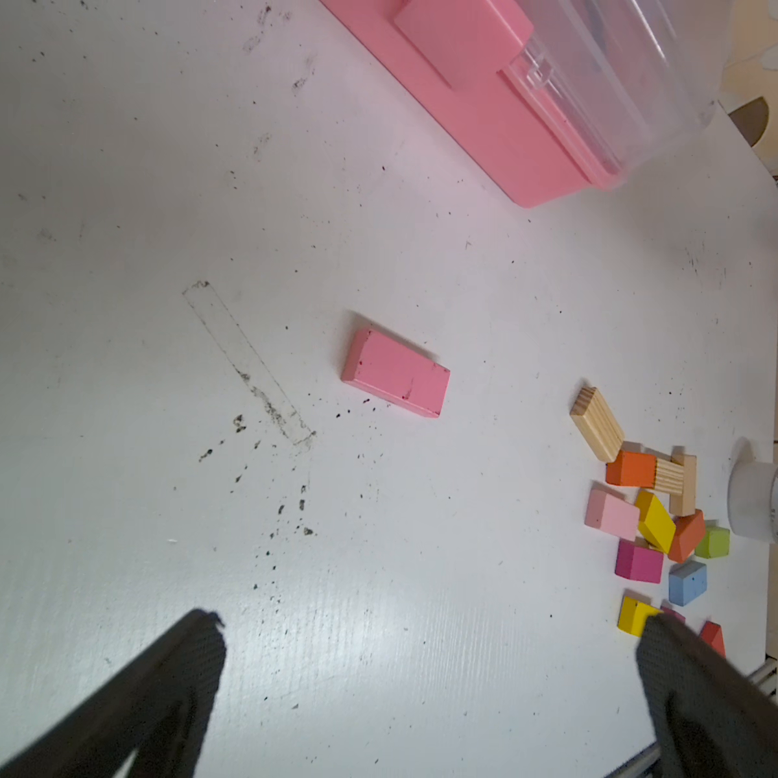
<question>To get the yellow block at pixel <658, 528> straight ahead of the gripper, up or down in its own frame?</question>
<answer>Down</answer>
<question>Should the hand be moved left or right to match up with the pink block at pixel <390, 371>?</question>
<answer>Left</answer>
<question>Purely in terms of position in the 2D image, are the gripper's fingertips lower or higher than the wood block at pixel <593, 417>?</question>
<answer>Lower</answer>
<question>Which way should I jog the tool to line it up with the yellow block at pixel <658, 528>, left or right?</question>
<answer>Right</answer>
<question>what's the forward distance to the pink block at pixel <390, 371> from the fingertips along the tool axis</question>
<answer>Approximately 5.9 inches</answer>
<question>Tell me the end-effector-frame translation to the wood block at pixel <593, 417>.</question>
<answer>5.1 inches right; 3.6 inches down; 9.6 inches forward</answer>
